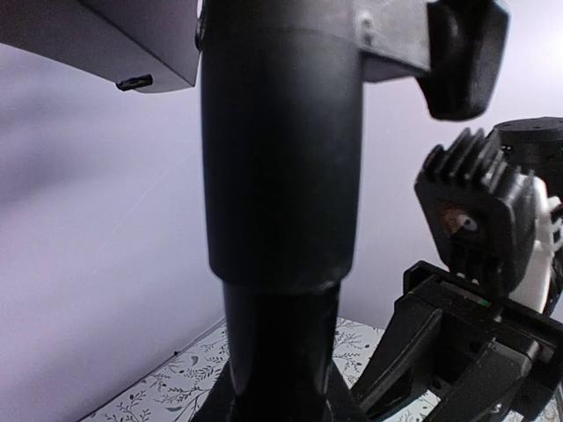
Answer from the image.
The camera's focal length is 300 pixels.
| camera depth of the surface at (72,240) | 12.9 inches |
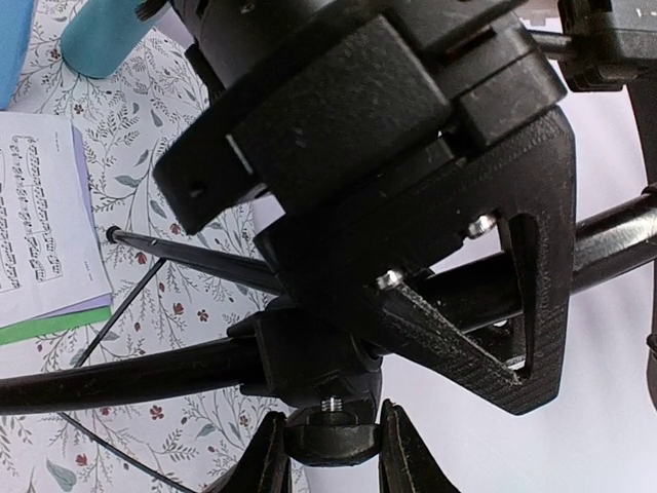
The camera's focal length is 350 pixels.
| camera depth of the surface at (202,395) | 14.4 inches |
